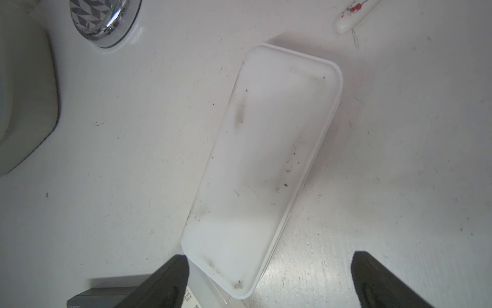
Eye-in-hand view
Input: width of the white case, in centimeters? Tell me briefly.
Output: About 8.8 cm, judging by the image.
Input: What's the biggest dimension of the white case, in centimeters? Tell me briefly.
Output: Roughly 20.4 cm.
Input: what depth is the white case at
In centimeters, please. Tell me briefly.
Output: Depth: 14.9 cm.
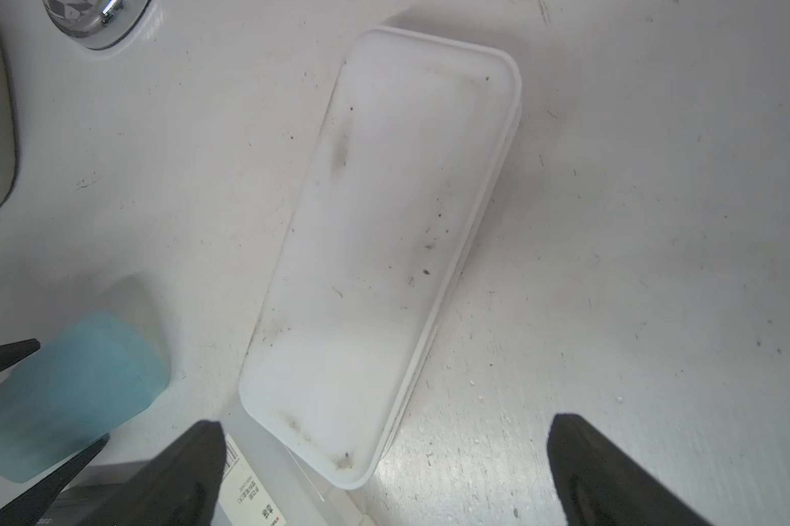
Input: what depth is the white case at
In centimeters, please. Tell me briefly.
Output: Depth: 16.0 cm.
